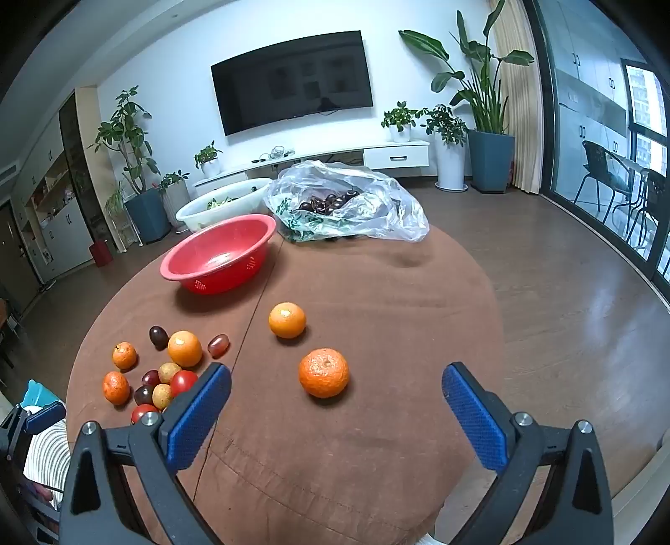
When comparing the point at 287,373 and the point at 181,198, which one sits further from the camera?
the point at 181,198

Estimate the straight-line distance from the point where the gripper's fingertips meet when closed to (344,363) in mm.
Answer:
67

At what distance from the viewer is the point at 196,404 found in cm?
7.8

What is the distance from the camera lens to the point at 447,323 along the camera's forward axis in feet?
0.79

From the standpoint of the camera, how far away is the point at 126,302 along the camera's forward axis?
0.38m

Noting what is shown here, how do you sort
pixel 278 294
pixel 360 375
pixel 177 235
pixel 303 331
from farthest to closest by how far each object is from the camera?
pixel 177 235
pixel 278 294
pixel 303 331
pixel 360 375

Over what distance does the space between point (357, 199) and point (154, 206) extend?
249.3 cm

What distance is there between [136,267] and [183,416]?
2.45m

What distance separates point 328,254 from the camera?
387 millimetres

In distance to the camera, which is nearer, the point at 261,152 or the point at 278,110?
the point at 278,110

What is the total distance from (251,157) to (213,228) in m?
2.07

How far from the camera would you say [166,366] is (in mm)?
213

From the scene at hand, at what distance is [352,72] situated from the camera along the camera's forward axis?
1588 mm

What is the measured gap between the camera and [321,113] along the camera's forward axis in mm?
1855

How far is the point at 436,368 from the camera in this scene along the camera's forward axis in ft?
0.66

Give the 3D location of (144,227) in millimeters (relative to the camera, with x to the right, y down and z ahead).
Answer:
(-1968, -651, 2040)

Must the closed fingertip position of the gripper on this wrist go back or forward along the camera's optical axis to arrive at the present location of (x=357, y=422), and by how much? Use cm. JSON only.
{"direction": "forward", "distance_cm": 4.6}

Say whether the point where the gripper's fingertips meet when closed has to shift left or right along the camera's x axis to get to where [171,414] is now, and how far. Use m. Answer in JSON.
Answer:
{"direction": "left", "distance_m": 0.058}

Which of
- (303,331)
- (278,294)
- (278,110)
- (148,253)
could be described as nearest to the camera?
(303,331)

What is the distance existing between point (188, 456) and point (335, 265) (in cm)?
31.4

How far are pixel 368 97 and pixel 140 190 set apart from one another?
236.9 cm

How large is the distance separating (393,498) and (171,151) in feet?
9.39

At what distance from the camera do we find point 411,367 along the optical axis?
20.8cm

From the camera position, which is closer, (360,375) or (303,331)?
(360,375)

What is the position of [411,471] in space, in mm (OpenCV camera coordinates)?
(51, 122, 137)

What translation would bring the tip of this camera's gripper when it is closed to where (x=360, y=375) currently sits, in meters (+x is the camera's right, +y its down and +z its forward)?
(0.020, 0.036, 0.081)

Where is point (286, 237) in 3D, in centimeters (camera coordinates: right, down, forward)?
(-8.7, -9.3, 44.1)
